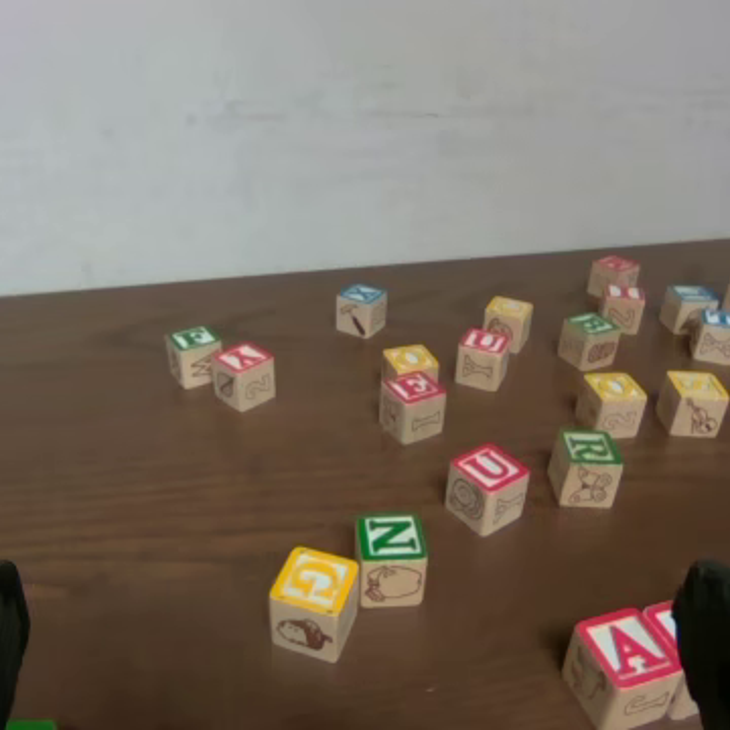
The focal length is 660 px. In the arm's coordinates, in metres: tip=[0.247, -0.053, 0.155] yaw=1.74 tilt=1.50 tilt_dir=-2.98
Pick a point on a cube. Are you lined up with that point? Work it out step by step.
Cube: at (311, 595)
Going straight down, the gripper lands: below the image
Gap right in the image ≈ -0.008 m
Gap up in the image ≈ 0.118 m
Image right, in the arm's axes = (cos(yaw), sin(yaw)) = (cos(1.74), sin(1.74)) = (-0.168, 0.986)
Image up, in the arm's axes = (-sin(yaw), cos(yaw)) = (-0.986, -0.168)
Move = gap right * image right + gap up * image up = -0.008 * (-0.168, 0.986) + 0.118 * (-0.986, -0.168) = (-0.115, -0.028) m
New position = tip + move = (0.247, -0.053) + (-0.115, -0.028) = (0.132, -0.081) m
Length of the move = sqrt((-0.115)^2 + (-0.028)^2) = 0.118 m
Lined up (within 0.02 m)? 0.118 >= 0.02, so no
